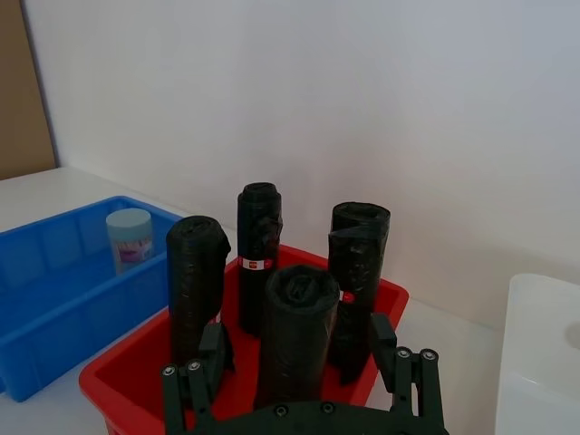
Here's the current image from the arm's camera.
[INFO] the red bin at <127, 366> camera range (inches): 11
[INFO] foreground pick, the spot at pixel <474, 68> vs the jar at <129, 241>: spot at pixel <474, 68>
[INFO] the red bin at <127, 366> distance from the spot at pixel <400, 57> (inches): 15
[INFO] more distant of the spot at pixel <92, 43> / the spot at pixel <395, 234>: spot at pixel <92, 43>
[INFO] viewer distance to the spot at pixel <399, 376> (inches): 5
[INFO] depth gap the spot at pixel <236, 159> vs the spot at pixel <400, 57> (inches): 6
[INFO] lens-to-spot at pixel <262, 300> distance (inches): 14
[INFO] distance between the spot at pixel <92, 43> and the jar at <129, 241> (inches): 16
